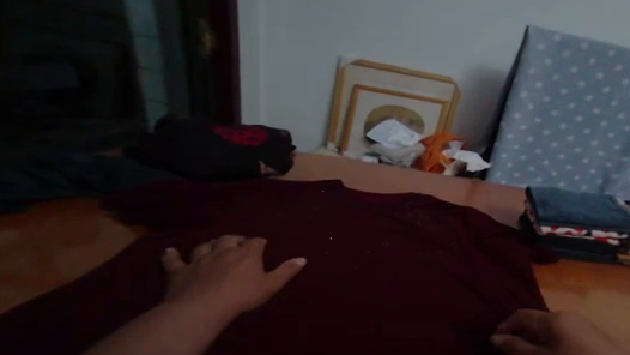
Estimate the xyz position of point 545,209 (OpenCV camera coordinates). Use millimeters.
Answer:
(345, 63, 518)

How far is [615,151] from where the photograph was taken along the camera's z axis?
1.201 meters

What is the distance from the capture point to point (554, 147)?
125.7 centimetres

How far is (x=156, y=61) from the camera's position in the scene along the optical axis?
1554 millimetres

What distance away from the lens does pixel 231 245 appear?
0.499m

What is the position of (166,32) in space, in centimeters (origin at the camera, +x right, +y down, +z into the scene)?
(-41.0, -58.2, 147.7)

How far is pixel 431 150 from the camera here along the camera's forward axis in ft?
4.598

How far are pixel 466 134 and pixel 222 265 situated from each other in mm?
1287

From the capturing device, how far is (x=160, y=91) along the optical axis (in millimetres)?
1602

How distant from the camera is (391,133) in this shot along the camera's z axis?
5.088 feet

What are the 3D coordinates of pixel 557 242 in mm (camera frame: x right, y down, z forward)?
(384, 140, 534)

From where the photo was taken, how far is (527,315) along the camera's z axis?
0.307 metres

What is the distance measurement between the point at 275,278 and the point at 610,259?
508 mm

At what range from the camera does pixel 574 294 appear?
17.51 inches

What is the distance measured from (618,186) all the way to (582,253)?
3.560ft
